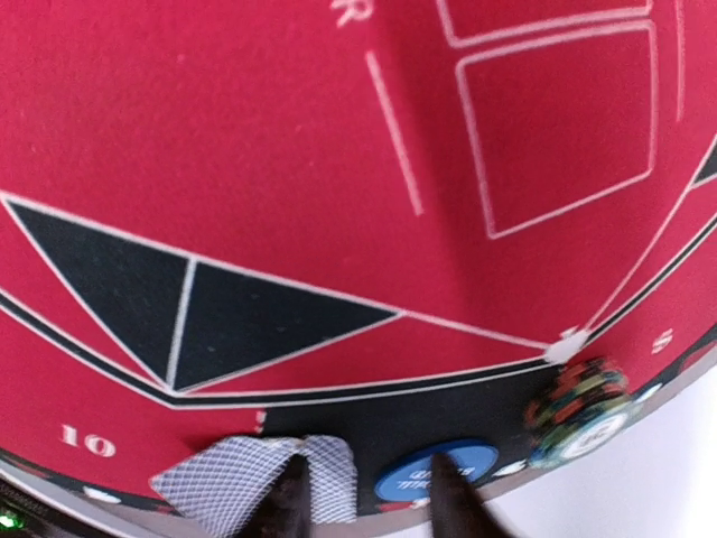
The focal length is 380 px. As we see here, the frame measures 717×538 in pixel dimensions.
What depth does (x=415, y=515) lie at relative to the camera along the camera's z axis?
0.18 m

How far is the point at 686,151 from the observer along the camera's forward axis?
68mm

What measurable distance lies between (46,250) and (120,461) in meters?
0.08

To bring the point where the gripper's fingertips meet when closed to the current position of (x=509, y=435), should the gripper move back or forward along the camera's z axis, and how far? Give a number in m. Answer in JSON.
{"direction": "forward", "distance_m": 0.038}

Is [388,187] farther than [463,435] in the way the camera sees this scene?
No

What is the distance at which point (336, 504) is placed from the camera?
0.12m

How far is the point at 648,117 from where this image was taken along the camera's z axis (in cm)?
6.1

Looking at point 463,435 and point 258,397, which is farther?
point 463,435

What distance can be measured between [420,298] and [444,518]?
0.05 meters

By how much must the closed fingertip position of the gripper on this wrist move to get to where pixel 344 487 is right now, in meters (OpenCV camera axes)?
(-0.008, 0.023, 0.026)

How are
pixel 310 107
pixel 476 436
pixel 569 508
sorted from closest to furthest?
pixel 310 107 < pixel 476 436 < pixel 569 508

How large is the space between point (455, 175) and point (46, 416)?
12.7 cm

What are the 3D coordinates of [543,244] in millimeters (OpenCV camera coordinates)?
(39, -4, 76)

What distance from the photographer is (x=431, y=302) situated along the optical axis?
0.08 meters

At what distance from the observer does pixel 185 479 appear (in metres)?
0.10

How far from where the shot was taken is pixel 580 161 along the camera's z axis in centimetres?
6.5

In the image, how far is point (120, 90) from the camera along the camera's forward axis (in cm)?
4.3

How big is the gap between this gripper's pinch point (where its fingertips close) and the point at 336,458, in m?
0.02

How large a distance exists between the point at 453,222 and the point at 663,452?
0.847 ft

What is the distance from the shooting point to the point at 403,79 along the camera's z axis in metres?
0.05

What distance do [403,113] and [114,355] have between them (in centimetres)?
7.7

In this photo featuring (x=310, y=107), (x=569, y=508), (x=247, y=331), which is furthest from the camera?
(x=569, y=508)

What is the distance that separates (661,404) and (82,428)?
0.979 ft

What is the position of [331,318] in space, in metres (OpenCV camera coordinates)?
(-0.007, 0.011, 0.076)

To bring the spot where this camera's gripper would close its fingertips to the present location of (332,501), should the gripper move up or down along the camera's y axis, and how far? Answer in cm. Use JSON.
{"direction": "down", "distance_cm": 3.2}

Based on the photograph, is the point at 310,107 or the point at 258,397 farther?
the point at 258,397

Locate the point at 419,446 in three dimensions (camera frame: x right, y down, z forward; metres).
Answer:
(0.019, 0.061, 0.118)
